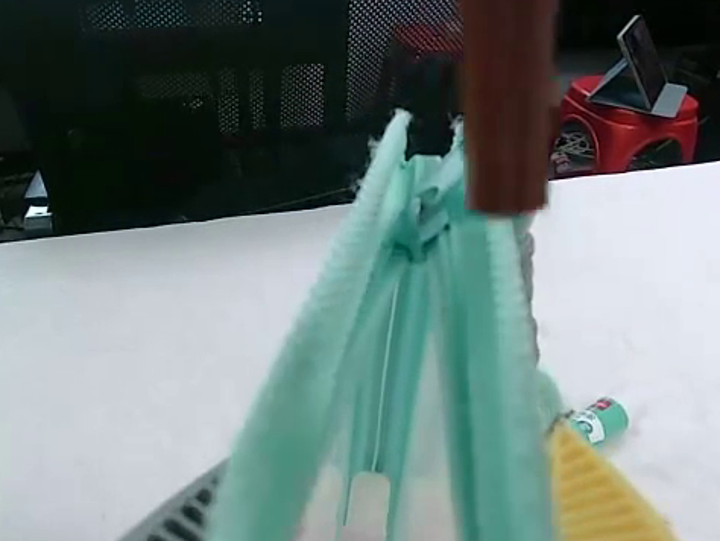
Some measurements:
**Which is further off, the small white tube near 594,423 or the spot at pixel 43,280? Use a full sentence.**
Of the pair the small white tube near 594,423 and the spot at pixel 43,280, the one farther out is the spot at pixel 43,280.

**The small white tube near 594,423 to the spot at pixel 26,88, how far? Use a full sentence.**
The real-world distance between the small white tube near 594,423 and the spot at pixel 26,88 is approximately 536 millimeters.

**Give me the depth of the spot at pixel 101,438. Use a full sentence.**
The spot at pixel 101,438 lies at roughly 347 millimeters from the camera.

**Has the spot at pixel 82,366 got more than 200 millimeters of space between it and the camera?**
Yep

